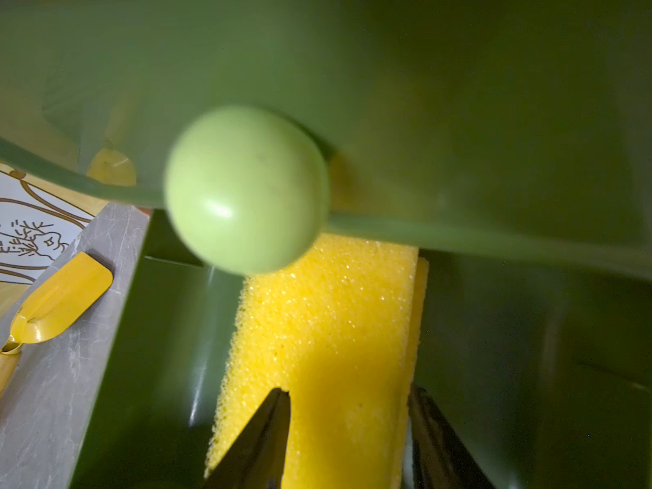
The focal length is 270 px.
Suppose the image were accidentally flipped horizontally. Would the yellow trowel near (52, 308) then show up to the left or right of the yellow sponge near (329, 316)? Right
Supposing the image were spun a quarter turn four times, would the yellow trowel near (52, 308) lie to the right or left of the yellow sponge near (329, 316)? Left
